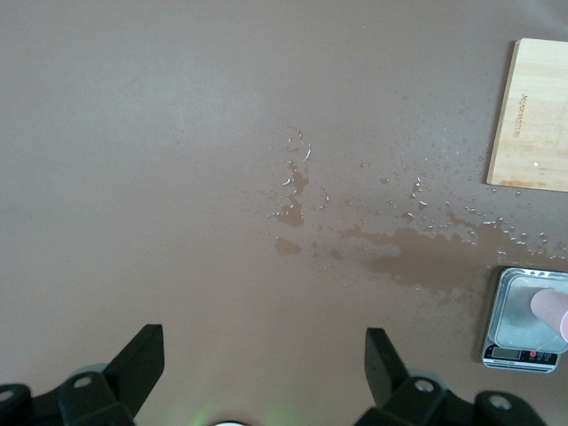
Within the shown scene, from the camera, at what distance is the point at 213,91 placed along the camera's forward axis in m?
0.589

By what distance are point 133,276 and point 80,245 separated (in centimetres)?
11.4

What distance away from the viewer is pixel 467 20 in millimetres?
563

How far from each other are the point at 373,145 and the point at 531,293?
389 mm

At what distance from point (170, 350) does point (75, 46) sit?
578 mm

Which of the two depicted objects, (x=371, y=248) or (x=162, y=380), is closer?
(x=371, y=248)

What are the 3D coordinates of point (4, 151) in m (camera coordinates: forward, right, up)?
(0.611, -0.505, 0.117)

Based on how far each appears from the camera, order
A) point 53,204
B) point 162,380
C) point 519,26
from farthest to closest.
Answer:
1. point 162,380
2. point 53,204
3. point 519,26

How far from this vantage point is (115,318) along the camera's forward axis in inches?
26.44

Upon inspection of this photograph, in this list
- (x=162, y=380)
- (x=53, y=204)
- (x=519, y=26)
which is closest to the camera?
(x=519, y=26)

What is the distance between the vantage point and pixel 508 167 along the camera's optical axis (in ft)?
1.946

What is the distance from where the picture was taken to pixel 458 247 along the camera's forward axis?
0.637 metres

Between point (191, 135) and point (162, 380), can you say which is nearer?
point (191, 135)

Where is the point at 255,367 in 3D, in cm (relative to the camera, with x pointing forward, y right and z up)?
(69.0, -6.4, -30.4)

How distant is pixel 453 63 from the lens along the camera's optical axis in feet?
1.889

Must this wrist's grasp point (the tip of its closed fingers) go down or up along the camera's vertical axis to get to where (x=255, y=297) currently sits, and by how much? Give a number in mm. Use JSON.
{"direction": "down", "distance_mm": 93}

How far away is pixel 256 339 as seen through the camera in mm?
678

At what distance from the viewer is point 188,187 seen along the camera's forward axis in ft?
2.038

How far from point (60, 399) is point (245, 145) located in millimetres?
539

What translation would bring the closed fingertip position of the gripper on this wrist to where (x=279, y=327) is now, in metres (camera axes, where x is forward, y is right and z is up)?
(0.508, -0.005, -0.155)

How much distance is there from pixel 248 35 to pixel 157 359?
560mm

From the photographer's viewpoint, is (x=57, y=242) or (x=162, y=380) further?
(x=162, y=380)

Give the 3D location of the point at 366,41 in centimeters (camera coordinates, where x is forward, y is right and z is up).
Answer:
(57.1, 13.4, 29.3)

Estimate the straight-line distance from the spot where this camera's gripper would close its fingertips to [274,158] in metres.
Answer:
0.475

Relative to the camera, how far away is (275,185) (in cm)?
61.9

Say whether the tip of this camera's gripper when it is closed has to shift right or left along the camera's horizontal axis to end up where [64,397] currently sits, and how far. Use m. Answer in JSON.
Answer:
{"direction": "left", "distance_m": 0.053}

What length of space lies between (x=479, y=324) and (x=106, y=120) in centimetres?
79.3
